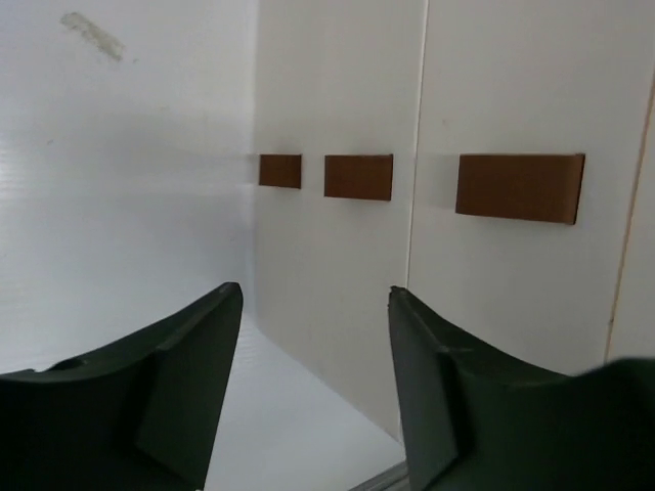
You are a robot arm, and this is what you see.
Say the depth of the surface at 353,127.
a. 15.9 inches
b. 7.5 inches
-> b. 7.5 inches
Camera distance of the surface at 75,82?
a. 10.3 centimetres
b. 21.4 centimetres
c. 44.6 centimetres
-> b. 21.4 centimetres
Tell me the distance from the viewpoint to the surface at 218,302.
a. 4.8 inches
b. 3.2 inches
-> a. 4.8 inches
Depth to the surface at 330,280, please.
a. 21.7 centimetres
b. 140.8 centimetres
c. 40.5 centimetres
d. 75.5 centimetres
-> a. 21.7 centimetres
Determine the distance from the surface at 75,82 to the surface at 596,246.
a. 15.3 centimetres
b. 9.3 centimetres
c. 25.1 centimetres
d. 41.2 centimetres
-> c. 25.1 centimetres
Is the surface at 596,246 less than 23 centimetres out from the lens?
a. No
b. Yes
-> b. Yes
